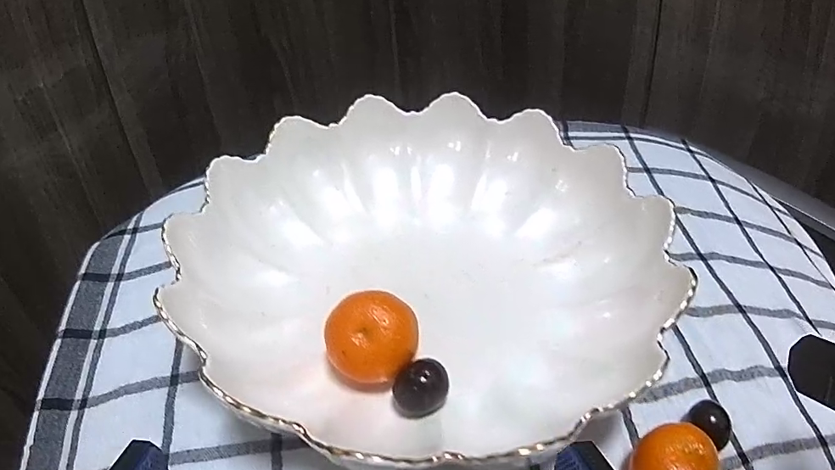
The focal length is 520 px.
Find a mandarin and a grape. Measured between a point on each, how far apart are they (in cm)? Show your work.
Mandarin: pixel (372, 339), depth ≈ 24.5 cm
Grape: pixel (420, 386), depth ≈ 23.8 cm
Gap across the image ≈ 3.1 cm
Depth gap = 24.5 - 23.8 = 0.7 cm
Distance = sqrt(gap across the image^2 + depth gap^2) = sqrt(3.1^2 + 0.7^2) = 3.2 cm
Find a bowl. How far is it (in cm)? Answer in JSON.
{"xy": [537, 202], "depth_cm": 33.8}
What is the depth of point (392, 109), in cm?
36.0
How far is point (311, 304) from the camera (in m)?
0.311
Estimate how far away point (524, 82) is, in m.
0.621
